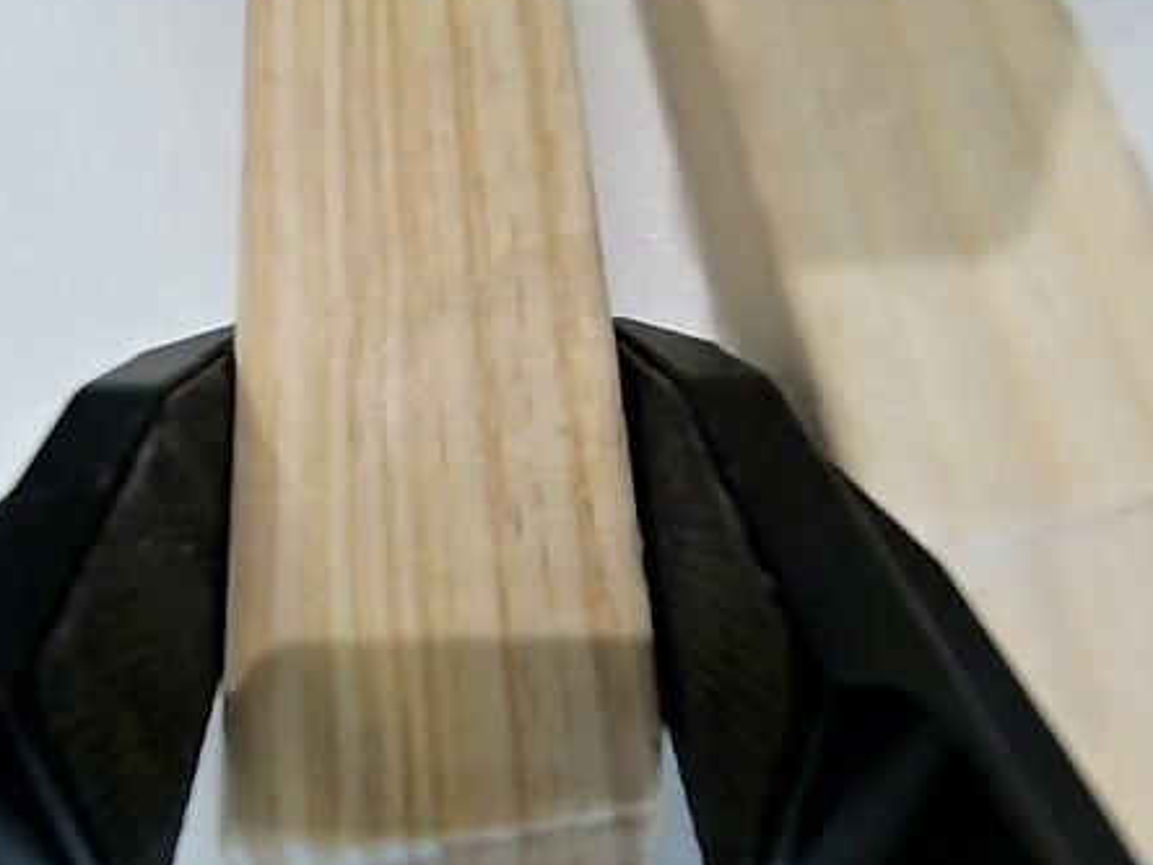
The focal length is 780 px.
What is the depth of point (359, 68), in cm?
9.6
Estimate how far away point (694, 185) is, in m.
0.12
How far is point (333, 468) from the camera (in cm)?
7.9
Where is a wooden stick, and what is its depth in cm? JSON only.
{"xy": [442, 710], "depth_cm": 7.0}
